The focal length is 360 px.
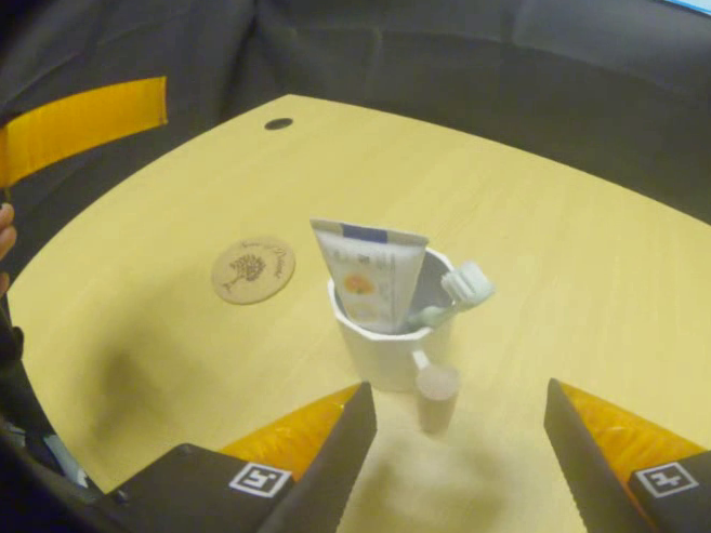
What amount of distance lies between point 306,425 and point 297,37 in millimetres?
942

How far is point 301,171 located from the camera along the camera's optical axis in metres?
0.47

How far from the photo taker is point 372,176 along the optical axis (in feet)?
1.47

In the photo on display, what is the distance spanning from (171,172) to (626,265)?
0.66m

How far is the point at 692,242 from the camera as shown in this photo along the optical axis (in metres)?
0.30

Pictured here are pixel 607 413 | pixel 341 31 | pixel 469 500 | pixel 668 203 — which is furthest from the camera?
pixel 341 31

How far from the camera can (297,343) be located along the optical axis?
27.6cm

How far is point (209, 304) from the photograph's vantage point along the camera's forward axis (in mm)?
317

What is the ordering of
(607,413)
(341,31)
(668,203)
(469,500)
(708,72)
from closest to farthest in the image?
(607,413) < (469,500) < (708,72) < (668,203) < (341,31)

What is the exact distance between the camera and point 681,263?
28.0cm

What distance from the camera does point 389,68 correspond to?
2.010 feet

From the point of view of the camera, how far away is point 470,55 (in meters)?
0.49

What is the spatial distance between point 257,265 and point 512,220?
0.28 m

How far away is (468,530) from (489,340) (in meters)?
0.16

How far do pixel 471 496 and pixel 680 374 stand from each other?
0.21m

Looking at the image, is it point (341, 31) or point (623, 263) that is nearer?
point (623, 263)

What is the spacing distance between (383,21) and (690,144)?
0.61 m

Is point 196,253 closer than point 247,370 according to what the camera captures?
No

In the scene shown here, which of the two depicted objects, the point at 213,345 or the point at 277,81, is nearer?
the point at 213,345

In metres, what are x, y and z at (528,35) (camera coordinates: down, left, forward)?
(-0.421, -0.231, 0.399)

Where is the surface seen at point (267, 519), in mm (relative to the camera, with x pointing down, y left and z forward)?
(62, 26, 59)

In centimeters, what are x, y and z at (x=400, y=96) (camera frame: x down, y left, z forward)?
(-38.4, -6.8, 63.6)

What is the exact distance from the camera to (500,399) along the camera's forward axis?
0.21 meters
